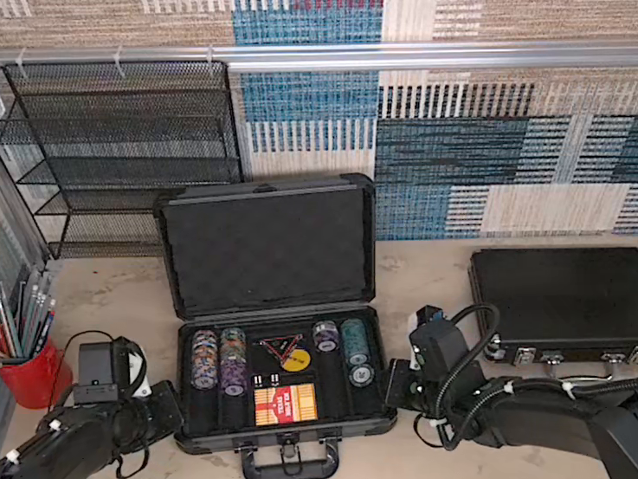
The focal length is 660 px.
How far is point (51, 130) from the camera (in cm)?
107.0
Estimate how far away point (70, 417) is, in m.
0.679
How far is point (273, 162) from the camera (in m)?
1.134
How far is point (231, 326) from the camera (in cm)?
106.1
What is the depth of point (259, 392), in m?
1.005
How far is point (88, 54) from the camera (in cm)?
94.6
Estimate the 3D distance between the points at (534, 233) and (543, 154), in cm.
18.5
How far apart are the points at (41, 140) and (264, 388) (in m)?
0.543
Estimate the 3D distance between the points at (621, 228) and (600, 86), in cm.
33.6
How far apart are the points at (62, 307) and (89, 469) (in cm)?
59.3
